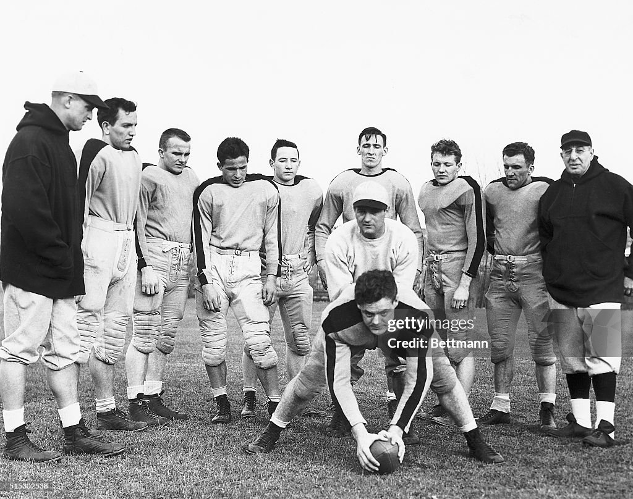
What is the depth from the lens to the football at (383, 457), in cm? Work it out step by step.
Opposite edges: (384, 440), (384, 474)
Physical span across the line of sight ≈ 23.7 cm
Apparent span = 474 − 440 = 34 px
Focal length ≈ 650 px
Depth = focal length × physical span ÷ apparent span = 650 × 23.7 ÷ 34 = 453.1 cm
